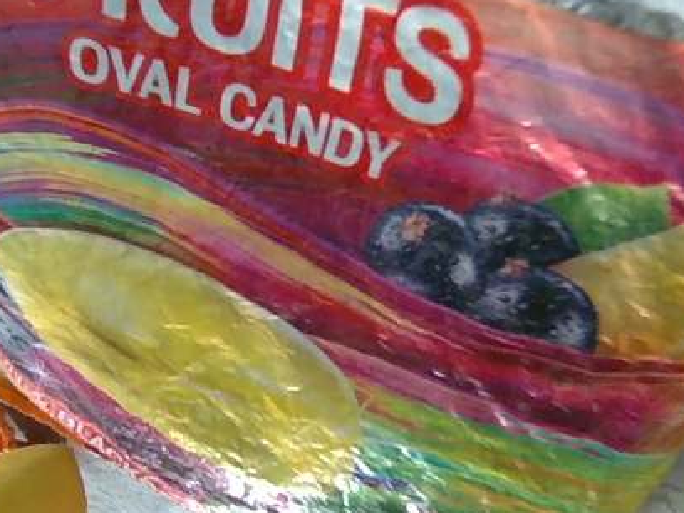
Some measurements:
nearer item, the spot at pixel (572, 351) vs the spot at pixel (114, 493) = The spot at pixel (572, 351).
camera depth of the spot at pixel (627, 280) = 63 millimeters.
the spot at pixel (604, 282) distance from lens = 64 millimeters.
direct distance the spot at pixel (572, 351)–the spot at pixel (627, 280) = 10 millimeters.
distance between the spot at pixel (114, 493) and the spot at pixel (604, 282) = 181 millimeters.
